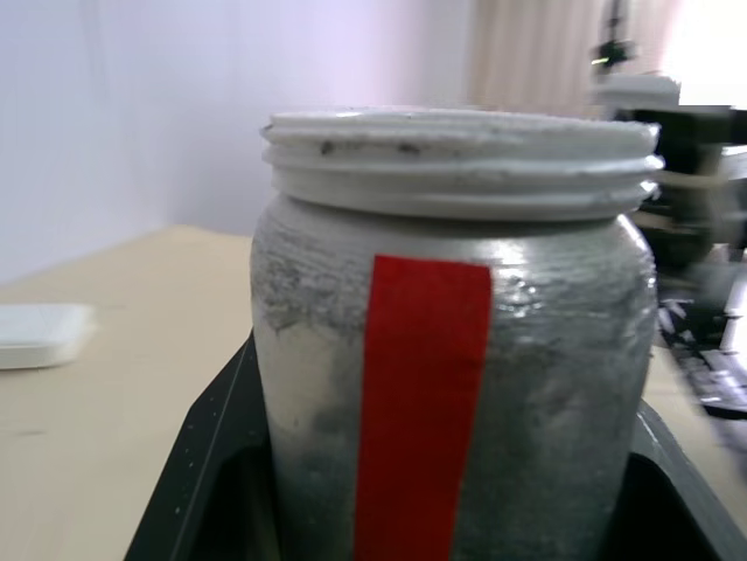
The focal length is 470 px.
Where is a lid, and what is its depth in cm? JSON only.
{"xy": [409, 146], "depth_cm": 5.6}
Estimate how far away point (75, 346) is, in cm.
48.4
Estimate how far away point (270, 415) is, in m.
0.061
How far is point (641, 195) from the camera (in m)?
0.061
